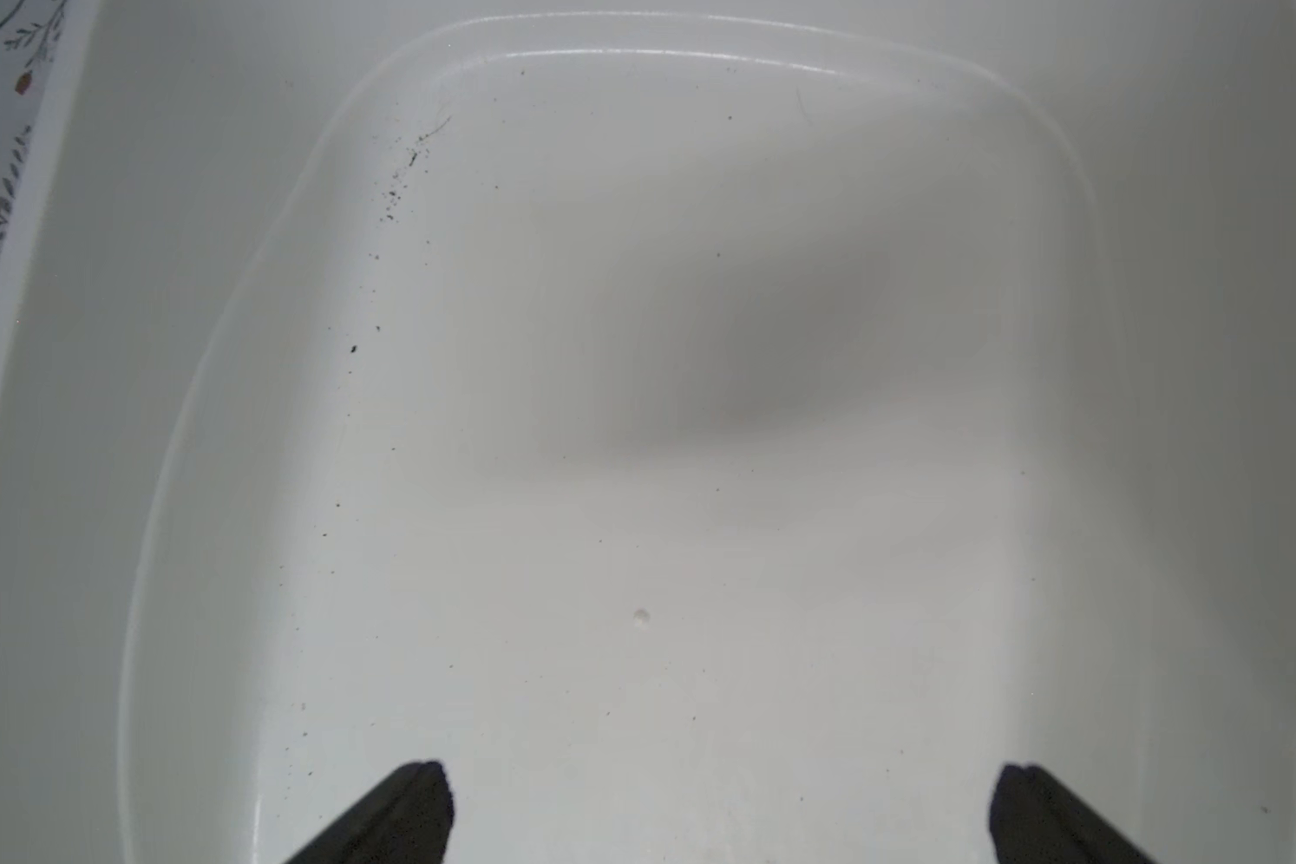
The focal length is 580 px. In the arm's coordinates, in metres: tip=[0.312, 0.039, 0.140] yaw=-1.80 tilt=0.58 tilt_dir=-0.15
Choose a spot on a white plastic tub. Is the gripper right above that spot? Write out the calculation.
White plastic tub: pixel (661, 381)
Spot straight below the gripper: (751, 651)
Gap right in the picture: about -0.036 m
Gap up in the picture: about 0.096 m
Picture right, in the arm's axes = (cos(yaw), sin(yaw)) = (cos(-1.80), sin(-1.80)) = (-0.227, -0.974)
Picture up, in the arm's axes = (-sin(yaw), cos(yaw)) = (0.974, -0.227)
Move = gap right * picture right + gap up * picture up = -0.036 * (-0.227, -0.974) + 0.096 * (0.974, -0.227) = (0.102, 0.013) m
New position = tip + move = (0.312, 0.039) + (0.102, 0.013) = (0.414, 0.052) m
Distance to move = sqrt(0.102^2 + 0.013^2) = 0.103 m
Lined up (within 0.02 m)? 0.103 >= 0.02, so no
